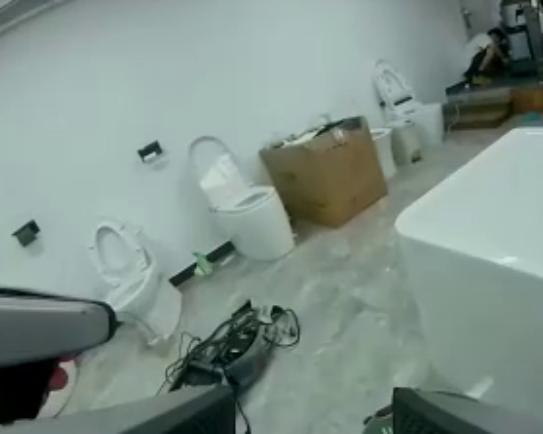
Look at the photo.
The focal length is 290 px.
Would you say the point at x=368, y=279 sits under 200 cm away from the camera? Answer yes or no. Yes
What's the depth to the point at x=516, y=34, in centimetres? 261.7
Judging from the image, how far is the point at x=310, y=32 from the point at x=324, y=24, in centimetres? 19.1
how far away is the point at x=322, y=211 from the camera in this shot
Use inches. 82.7
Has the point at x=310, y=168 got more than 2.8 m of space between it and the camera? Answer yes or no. No
